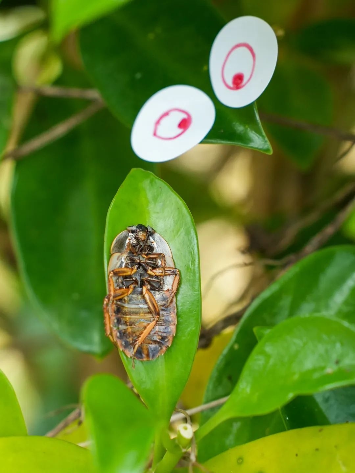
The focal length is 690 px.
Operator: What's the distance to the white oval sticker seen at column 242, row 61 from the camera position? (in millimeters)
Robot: 147 mm
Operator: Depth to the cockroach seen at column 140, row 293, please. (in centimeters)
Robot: 15.8 cm
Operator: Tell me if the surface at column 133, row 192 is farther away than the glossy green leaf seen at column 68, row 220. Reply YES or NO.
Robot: NO
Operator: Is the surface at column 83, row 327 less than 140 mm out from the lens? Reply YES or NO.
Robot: NO
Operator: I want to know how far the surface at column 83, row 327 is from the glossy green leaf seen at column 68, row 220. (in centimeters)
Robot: 3.4 cm
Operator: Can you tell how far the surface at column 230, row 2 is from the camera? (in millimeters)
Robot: 239 mm
